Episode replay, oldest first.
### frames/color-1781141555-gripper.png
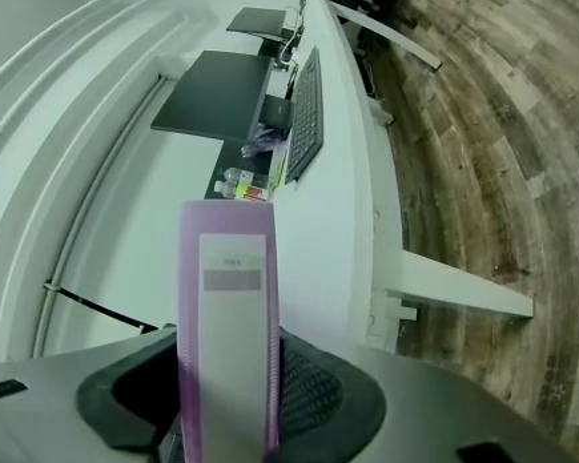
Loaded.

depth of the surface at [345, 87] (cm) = 27.3
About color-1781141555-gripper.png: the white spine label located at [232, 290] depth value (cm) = 8.1
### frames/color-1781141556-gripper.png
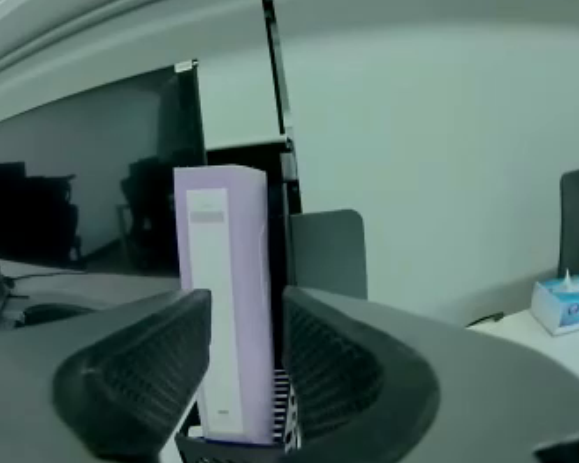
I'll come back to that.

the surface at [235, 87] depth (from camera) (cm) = 64.3
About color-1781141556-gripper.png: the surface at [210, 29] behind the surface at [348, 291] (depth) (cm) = 17.4
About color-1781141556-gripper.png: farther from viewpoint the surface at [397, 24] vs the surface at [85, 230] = surface at [397, 24]
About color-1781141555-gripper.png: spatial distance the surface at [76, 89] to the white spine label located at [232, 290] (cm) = 160.5
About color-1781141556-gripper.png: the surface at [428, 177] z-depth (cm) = 66.1
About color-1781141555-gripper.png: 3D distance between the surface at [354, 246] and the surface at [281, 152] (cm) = 62.6
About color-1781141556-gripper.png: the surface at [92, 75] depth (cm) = 65.1
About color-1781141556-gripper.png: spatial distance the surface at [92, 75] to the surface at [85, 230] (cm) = 76.1
